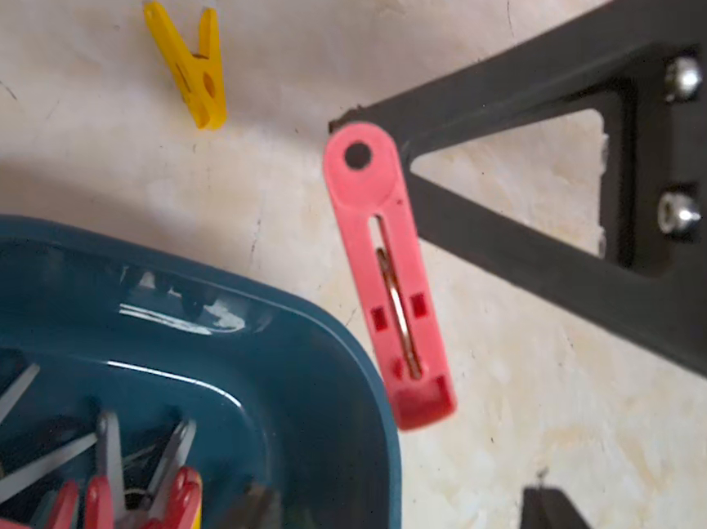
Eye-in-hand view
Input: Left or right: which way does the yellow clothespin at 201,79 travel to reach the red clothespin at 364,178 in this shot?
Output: Right.
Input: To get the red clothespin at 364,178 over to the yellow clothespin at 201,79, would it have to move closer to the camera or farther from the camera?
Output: Farther.
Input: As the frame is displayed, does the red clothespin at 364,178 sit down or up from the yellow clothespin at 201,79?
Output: Down.
